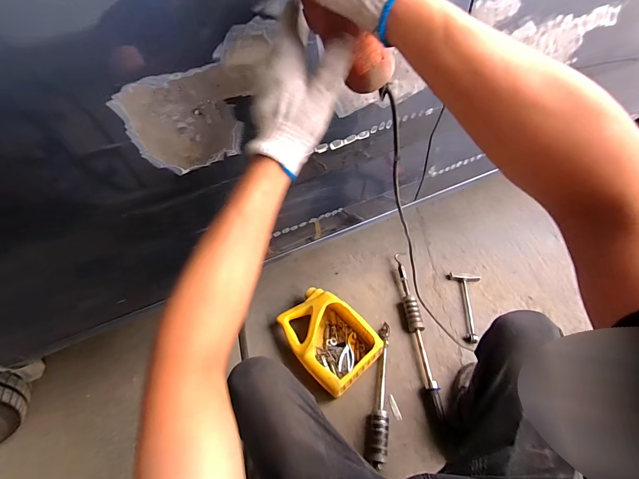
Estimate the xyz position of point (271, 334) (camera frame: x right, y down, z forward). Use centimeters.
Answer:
(-15.4, 30.5, 105.1)

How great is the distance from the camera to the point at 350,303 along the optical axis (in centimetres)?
108.9

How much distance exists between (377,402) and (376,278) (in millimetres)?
400

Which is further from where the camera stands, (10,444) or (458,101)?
(10,444)

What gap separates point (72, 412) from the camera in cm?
99.0

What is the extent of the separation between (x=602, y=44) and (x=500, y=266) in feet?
2.309

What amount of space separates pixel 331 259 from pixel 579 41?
0.858 metres

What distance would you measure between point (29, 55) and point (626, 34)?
1666 mm

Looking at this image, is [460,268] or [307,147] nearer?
[307,147]

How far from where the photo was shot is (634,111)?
3.304ft

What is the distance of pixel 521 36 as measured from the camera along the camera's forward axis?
1.796 feet

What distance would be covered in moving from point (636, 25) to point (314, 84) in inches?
41.62

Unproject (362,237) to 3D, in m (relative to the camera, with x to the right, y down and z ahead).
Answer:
(0.168, -0.009, 1.264)

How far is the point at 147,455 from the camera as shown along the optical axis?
25.4 centimetres

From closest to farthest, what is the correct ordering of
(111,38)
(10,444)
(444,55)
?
(444,55) < (111,38) < (10,444)

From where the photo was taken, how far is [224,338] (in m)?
0.317

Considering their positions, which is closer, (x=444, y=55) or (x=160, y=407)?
(x=444, y=55)

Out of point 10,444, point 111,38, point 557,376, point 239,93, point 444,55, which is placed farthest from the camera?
point 10,444

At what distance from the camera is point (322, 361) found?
3.212ft

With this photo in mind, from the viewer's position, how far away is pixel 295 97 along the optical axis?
305 millimetres

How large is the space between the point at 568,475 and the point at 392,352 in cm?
54.4

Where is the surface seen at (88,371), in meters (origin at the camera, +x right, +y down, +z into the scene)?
(-0.725, 0.414, 1.026)

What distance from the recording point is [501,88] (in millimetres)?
229
